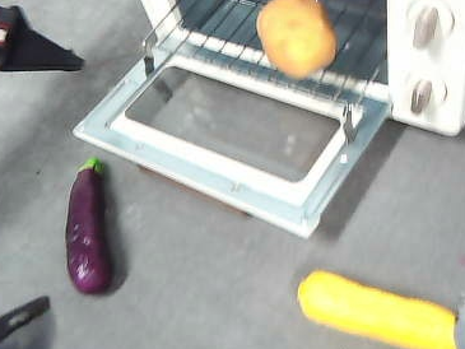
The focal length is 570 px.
Prompt: dist the tan-orange potato @ (297, 35) to the long yellow bumpy vegetable @ (376, 313)? Tell me briefly.
Response: Best guess: 238 millimetres.

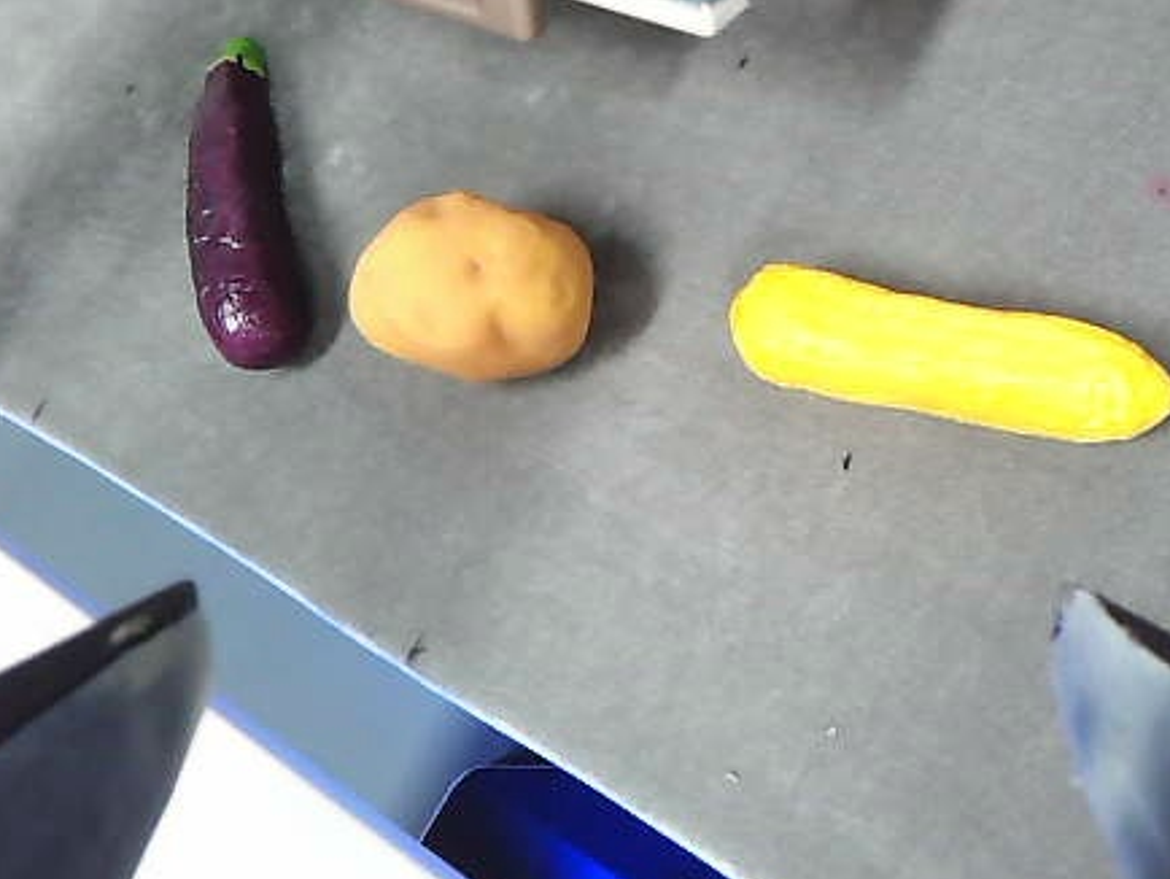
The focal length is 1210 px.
Prompt: dist the dark purple vegetable @ (246, 219) to the tan-orange potato @ (470, 284)? Tell me briefly.
Response: Best guess: 125 millimetres.

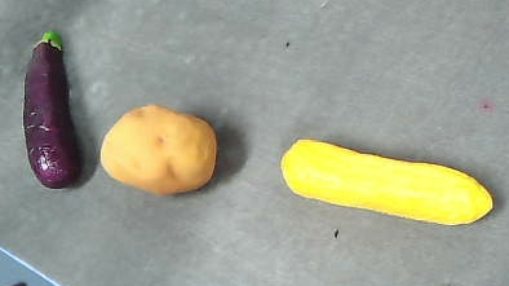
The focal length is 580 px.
Prompt: dist the dark purple vegetable @ (51, 114) to the tan-orange potato @ (158, 148)? Tell me briefly.
Response: Best guess: 127 millimetres.

